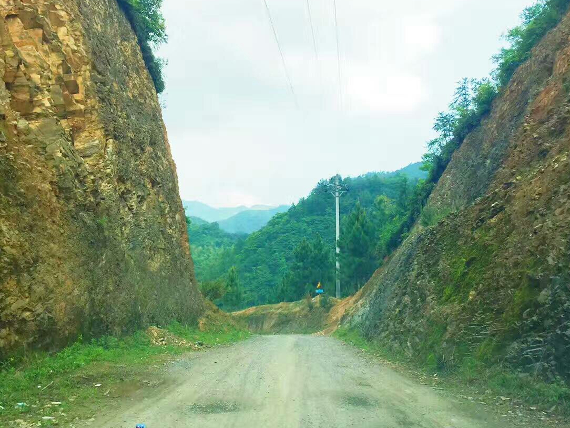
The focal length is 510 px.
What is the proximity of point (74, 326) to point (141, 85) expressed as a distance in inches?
618

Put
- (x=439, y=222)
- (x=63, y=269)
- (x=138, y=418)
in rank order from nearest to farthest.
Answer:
(x=138, y=418) < (x=63, y=269) < (x=439, y=222)

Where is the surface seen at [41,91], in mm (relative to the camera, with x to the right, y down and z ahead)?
(-6934, -3474, 14396)

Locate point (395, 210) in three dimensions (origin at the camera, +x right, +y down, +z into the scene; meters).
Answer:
(11.44, -0.31, 52.84)

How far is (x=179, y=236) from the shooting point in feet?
83.2

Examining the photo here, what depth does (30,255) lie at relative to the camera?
10287 mm

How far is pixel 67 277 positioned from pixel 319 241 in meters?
51.3

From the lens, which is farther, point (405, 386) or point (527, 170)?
point (527, 170)

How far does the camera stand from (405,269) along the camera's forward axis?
20885 mm

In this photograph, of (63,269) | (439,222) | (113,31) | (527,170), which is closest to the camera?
(63,269)

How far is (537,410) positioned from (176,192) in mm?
22222

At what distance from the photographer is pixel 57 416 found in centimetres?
686

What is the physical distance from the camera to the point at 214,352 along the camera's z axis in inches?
639

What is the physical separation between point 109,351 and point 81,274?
2042 millimetres

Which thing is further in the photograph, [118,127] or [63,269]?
[118,127]

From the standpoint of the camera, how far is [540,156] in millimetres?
13983

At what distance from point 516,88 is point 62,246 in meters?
18.3

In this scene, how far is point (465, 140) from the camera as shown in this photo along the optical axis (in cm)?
2674

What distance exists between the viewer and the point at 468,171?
2321 cm

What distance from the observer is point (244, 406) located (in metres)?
7.70

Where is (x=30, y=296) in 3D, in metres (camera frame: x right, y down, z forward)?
(-5.01, 1.62, 9.88)

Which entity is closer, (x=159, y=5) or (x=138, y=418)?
(x=138, y=418)

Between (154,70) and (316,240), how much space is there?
4067 cm
